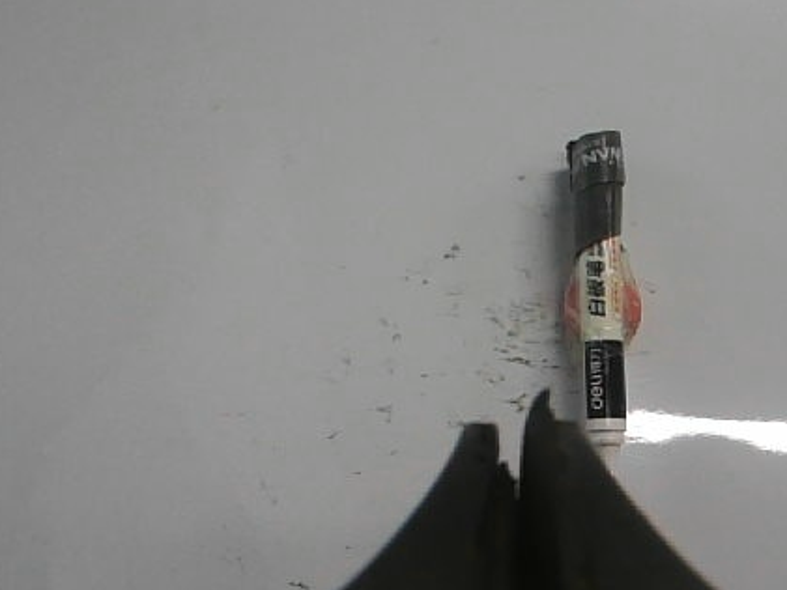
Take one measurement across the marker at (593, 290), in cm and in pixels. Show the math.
Physical span ≈ 2.7 cm
Edges: (565, 290), (638, 290)
Span in the image = 638 - 565 = 73 px
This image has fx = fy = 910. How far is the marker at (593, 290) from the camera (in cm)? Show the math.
Distance from the camera = focal length × physical span / span in the image = 910 × 2.7 / 73 = 33.7 cm
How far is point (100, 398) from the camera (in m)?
0.35
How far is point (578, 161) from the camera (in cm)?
34.2
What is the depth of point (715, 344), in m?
0.35
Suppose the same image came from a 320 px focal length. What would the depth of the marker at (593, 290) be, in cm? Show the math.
Distance from the camera = focal length × physical span / span in the image = 320 × 2.7 / 73 = 11.8 cm
